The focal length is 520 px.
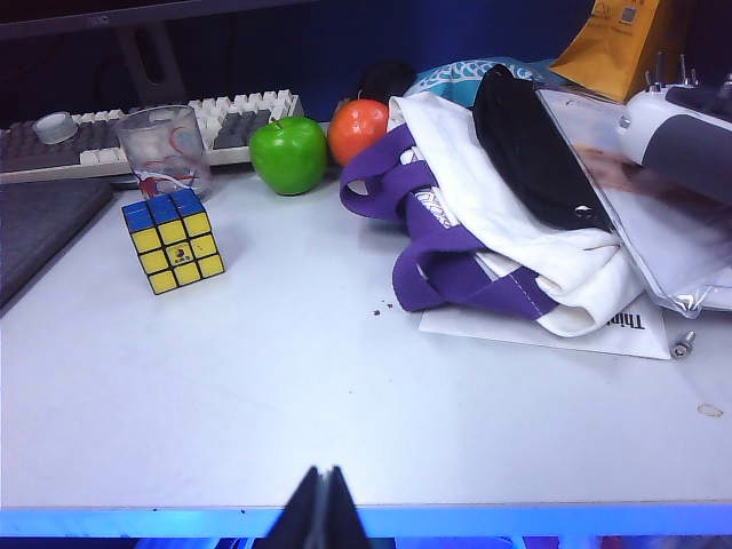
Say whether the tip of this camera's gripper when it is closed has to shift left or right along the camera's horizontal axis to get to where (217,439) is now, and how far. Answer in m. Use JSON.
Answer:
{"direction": "left", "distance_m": 0.076}

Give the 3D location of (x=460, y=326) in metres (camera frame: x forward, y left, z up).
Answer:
(0.339, -0.057, -0.035)

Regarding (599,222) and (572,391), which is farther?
(599,222)

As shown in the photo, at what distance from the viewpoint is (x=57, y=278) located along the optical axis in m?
0.454

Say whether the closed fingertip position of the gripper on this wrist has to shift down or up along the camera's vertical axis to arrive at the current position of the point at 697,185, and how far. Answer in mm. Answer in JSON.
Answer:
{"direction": "up", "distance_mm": 88}

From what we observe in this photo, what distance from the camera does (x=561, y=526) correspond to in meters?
0.232

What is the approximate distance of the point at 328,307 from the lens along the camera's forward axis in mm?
376

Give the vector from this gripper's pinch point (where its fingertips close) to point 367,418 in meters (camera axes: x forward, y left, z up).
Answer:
(0.190, -0.006, -0.043)

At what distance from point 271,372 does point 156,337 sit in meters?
0.101

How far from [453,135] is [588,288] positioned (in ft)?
0.651

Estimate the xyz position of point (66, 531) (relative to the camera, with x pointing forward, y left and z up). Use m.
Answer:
(0.261, 0.154, -0.130)

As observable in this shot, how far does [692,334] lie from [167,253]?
1.184 ft

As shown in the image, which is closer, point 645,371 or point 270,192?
point 645,371

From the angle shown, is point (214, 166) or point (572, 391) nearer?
point (572, 391)

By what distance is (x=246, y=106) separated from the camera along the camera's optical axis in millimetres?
646

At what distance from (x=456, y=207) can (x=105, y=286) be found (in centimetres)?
29.4

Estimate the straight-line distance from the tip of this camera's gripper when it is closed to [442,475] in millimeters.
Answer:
173

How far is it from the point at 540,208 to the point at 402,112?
0.154m

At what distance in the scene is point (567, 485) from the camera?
0.240m

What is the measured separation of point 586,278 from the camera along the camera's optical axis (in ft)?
0.989

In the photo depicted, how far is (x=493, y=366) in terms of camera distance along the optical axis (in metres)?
0.307

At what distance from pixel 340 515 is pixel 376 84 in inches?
22.20

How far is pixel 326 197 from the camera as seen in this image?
0.534 metres

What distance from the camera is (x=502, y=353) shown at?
1.033 feet

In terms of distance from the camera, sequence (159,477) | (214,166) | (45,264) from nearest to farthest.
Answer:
(159,477)
(45,264)
(214,166)

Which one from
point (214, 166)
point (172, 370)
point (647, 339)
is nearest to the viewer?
point (647, 339)

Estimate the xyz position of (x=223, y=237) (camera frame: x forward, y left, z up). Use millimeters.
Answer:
(484, 139, 33)
